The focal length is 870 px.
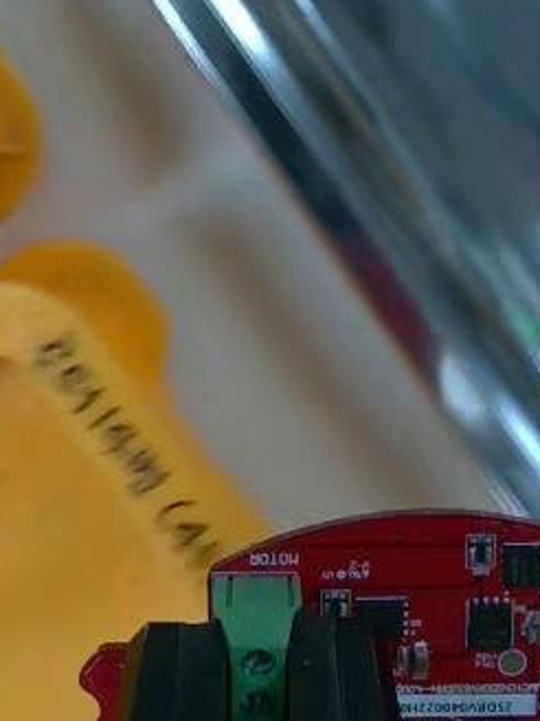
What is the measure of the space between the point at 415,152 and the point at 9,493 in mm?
146

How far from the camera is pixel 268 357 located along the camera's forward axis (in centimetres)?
23.2

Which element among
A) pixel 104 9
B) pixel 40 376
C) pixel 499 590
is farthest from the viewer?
pixel 104 9

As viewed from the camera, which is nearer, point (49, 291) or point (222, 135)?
point (49, 291)

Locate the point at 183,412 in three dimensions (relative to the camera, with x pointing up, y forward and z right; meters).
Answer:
(-0.013, 0.238, -0.023)

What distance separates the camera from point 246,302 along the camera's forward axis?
227 mm

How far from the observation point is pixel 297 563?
117 mm

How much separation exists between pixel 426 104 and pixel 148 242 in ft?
0.259

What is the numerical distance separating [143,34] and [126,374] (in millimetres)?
90

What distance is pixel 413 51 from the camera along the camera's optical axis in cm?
20.2

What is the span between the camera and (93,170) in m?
0.216

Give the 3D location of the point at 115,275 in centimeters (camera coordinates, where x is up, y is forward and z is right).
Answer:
(2.2, 22.1, -4.0)

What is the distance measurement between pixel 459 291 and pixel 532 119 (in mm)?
46

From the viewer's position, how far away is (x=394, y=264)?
20.4 centimetres

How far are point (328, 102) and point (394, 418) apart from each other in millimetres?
87

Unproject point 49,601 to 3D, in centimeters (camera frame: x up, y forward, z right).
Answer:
(-6.9, 26.1, -6.4)

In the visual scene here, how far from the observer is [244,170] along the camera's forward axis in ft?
0.705

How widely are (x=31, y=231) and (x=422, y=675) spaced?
15.1 centimetres

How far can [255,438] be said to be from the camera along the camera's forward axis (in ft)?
0.787

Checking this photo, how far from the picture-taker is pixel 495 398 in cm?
22.2

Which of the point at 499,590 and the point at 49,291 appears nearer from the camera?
the point at 499,590

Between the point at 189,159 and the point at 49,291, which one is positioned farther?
the point at 189,159

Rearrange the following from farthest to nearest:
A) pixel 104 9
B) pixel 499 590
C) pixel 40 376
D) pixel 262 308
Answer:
pixel 262 308 > pixel 104 9 > pixel 40 376 > pixel 499 590
